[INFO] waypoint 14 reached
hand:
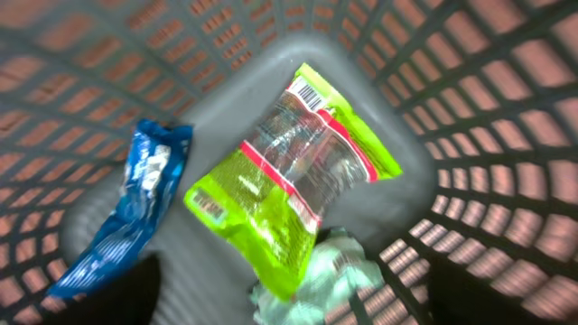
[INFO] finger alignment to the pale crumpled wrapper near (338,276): Right 42 mm, down 123 mm.
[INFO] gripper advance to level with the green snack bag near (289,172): 171 mm.
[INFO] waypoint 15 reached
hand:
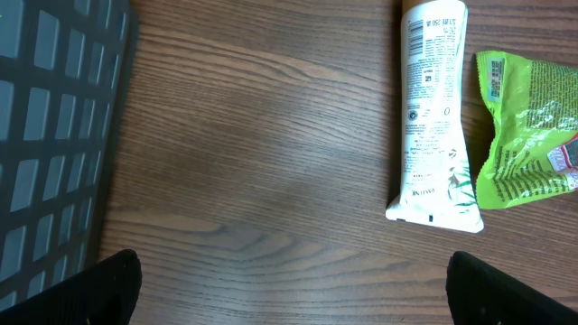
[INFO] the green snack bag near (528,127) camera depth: 247 mm.
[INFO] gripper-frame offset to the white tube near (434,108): Right 113 mm, up 10 mm, forward 154 mm.
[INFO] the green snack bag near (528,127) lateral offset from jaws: Right 202 mm.
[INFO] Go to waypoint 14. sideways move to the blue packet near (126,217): Left 163 mm.
